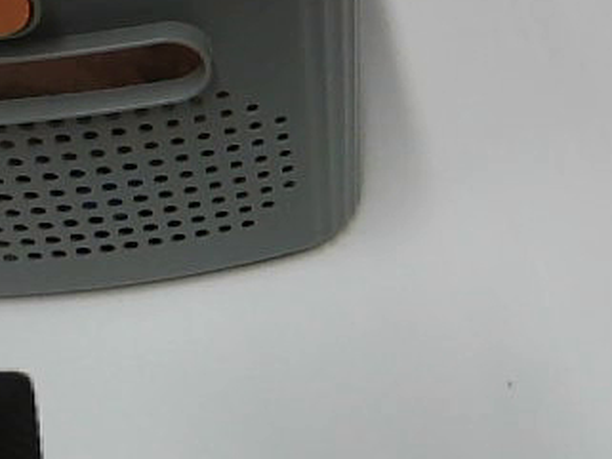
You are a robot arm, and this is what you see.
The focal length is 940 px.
point column 527, row 343 camera depth (mm): 411
real distance point column 527, row 343 to point column 115, row 286 (mm): 191
point column 296, row 370 z-depth (mm): 412
point column 39, row 126 vs point column 443, row 202 farther: point column 443, row 202
farthest of point column 132, row 98 and point column 233, row 347: point column 233, row 347
depth of point column 115, row 286 (mm): 447
